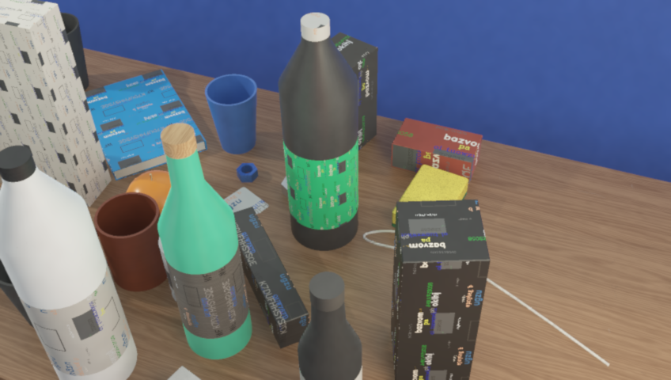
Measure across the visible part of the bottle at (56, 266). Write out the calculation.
Real size ≈ 8.4 cm
Edge pixels: (12, 282), (101, 251)
Size in the image = √((101 − 12)² + (282 − 251)²) = 94 px
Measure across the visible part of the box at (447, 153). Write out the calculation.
Real size ≈ 11.6 cm
Edge pixels: (394, 141), (477, 160)
Size in the image = √((477 − 394)² + (160 − 141)²) = 85 px
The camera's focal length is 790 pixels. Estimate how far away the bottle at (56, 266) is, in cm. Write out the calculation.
Distance = focal length × real size ÷ size in the image = 790 × 8.4 ÷ 94 = 70.6 cm
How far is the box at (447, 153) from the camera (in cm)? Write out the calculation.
Distance = focal length × real size ÷ size in the image = 790 × 11.6 ÷ 85 = 107.8 cm
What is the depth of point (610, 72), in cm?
121.3
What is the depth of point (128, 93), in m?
1.216
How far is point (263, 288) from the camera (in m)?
0.901
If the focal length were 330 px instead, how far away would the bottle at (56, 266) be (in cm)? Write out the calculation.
Distance = focal length × real size ÷ size in the image = 330 × 8.4 ÷ 94 = 29.5 cm
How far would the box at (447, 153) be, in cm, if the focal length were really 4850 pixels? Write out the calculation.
Distance = focal length × real size ÷ size in the image = 4850 × 11.6 ÷ 85 = 661.9 cm
